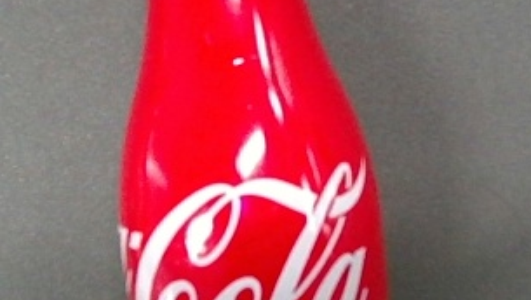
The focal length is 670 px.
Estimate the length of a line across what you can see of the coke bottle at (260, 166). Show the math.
Physical size ≈ 4.5 cm
Edge pixels: (121, 181), (367, 156)
Size in the image = √((367 − 121)² + (181 − 156)²) = 247 px
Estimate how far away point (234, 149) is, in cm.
11.2
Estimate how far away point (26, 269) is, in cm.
16.7
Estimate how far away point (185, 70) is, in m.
0.116
